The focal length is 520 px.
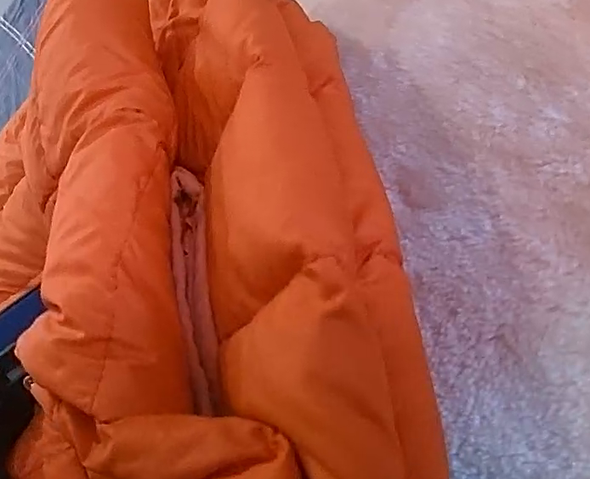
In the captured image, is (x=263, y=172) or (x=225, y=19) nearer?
(x=263, y=172)

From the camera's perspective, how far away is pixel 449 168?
12.0 centimetres

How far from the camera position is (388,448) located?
7.2 centimetres

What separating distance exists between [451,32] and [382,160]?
4.7 cm

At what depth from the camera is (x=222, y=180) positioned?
0.104 metres

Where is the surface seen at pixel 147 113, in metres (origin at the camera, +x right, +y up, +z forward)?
(-0.035, 0.031, 0.119)

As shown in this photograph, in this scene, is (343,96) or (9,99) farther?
(9,99)

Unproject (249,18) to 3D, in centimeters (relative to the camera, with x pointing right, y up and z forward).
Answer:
(-1.2, 5.9, 12.8)

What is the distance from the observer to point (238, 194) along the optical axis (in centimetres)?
9.8

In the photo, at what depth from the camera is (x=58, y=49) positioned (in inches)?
5.45

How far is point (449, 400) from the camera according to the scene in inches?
3.78

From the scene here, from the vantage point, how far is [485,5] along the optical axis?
13.4 centimetres

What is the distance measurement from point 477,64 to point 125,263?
101mm

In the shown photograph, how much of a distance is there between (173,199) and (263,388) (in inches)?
1.89

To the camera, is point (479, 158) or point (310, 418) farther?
point (479, 158)

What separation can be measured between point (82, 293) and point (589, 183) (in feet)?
0.319

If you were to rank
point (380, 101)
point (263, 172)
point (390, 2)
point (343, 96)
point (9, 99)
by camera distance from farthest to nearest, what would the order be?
point (9, 99) > point (390, 2) > point (380, 101) > point (343, 96) > point (263, 172)

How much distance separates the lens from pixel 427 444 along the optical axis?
78 mm

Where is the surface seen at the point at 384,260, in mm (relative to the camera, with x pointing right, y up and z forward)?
(16, -4, 93)

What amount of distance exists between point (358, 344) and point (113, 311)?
1.69 inches

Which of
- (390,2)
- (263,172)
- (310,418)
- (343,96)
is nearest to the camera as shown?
(310,418)

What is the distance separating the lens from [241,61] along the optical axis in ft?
0.387
